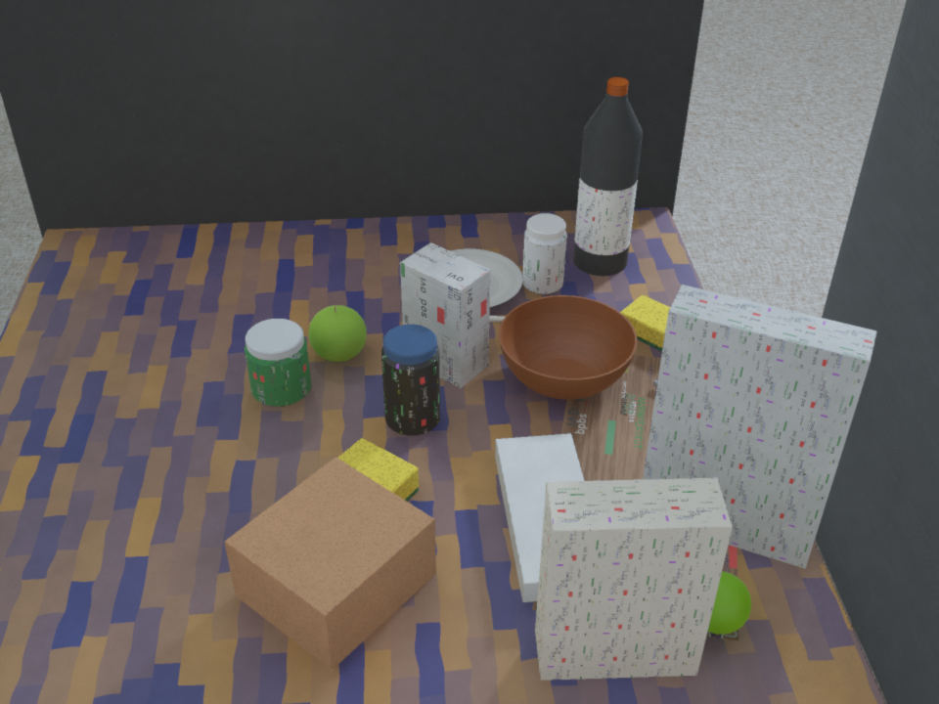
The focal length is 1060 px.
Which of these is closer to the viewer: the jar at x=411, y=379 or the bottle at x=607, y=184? jar
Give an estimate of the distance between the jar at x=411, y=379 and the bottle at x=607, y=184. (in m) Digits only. 0.48
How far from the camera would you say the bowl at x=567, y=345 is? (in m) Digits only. 1.53
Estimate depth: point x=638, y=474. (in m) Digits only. 1.35
